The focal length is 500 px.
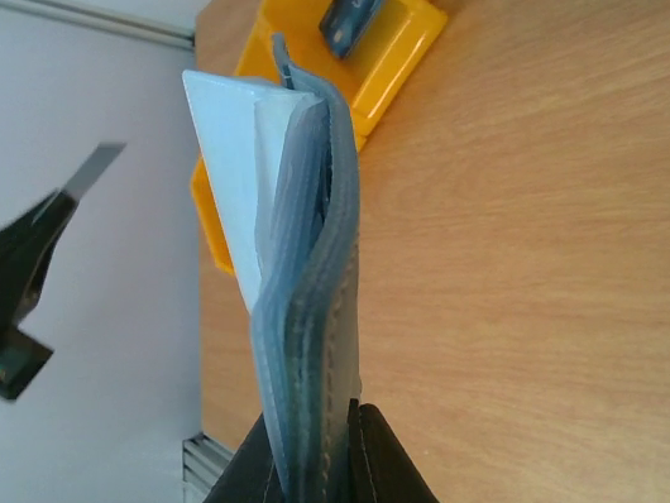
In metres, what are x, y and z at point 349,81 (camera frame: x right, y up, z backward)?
(0.014, 0.167, -0.491)

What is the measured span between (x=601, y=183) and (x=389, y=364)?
24.2cm

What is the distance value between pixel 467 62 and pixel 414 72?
0.06 m

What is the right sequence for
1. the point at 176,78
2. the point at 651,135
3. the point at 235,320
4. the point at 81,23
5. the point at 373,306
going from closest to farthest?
1. the point at 651,135
2. the point at 373,306
3. the point at 235,320
4. the point at 81,23
5. the point at 176,78

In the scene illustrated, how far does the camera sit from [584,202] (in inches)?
12.84

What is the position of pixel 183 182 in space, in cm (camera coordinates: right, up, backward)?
(-27.4, 12.5, -89.2)

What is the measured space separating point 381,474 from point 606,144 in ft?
1.03

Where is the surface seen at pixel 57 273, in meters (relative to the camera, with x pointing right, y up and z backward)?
(-0.437, -0.035, -0.762)

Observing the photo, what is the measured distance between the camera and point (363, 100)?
1.415 ft

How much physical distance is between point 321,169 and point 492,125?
327mm

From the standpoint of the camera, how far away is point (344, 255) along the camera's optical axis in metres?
0.07

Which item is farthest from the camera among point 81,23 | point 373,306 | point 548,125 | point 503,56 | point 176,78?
point 176,78

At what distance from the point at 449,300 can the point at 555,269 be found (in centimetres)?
9.5

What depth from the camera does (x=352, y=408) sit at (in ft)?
0.28

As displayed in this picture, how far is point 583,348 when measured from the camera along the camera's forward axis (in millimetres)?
327

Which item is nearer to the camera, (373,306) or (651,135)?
(651,135)

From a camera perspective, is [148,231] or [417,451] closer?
[417,451]

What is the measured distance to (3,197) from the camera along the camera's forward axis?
71.9 cm

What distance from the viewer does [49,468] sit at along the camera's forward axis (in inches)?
29.45

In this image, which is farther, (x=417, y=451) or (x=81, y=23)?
(x=81, y=23)

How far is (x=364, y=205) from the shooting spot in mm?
496

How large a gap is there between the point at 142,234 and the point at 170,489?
0.46 meters

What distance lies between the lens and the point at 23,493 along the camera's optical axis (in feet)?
2.37
